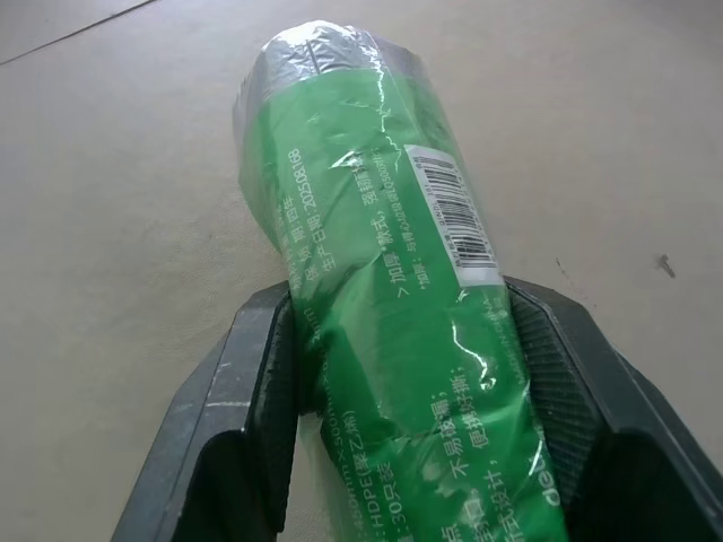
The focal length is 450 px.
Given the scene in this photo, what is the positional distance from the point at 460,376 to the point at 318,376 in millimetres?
24

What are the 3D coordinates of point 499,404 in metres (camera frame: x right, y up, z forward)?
(0.021, -0.020, 0.067)

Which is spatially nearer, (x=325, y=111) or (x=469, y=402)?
(x=469, y=402)

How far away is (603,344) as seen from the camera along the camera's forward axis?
0.225ft

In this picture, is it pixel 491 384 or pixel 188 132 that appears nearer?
pixel 491 384

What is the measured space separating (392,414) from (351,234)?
0.032 m

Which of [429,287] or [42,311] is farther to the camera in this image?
[42,311]

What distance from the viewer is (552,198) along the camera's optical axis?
0.152m

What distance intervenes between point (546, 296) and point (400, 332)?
0.098 feet

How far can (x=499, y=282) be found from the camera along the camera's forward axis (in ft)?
0.269

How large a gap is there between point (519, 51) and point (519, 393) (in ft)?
0.565

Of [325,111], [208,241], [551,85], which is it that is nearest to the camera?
[325,111]

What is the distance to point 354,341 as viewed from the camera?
73mm

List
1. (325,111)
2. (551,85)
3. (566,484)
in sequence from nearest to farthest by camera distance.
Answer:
1. (566,484)
2. (325,111)
3. (551,85)

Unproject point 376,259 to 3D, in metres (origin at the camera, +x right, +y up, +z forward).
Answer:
(0.003, 0.002, 0.076)

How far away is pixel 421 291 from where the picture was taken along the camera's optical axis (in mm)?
74

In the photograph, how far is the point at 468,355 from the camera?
70mm

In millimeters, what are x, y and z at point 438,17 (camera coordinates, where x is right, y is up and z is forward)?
(34, 113, 194)

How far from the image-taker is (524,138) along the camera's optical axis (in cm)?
16.5

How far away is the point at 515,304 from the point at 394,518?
0.044 m

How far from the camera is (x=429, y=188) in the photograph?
84mm

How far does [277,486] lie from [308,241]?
0.042 meters

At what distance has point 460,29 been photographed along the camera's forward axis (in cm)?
19.2
